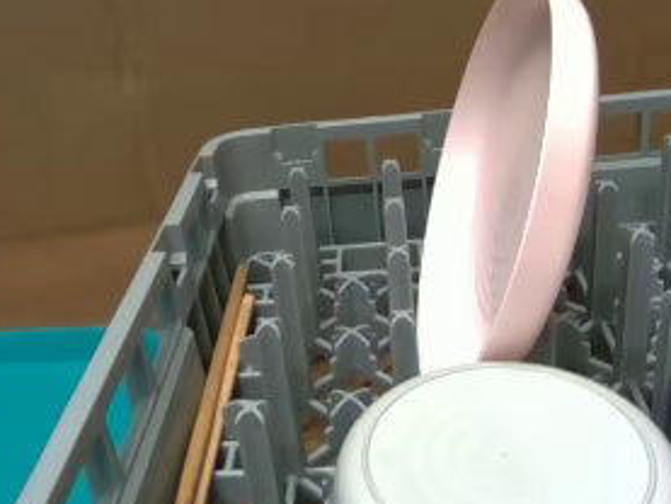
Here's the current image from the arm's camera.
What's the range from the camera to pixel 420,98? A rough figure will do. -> Close to 59 centimeters.
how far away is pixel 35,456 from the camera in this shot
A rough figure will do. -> Around 39 centimeters.
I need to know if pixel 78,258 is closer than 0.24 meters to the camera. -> nope
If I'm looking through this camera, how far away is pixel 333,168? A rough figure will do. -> 50 centimeters.
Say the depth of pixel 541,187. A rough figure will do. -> About 24 centimeters from the camera.
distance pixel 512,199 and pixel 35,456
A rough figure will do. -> approx 26 centimeters
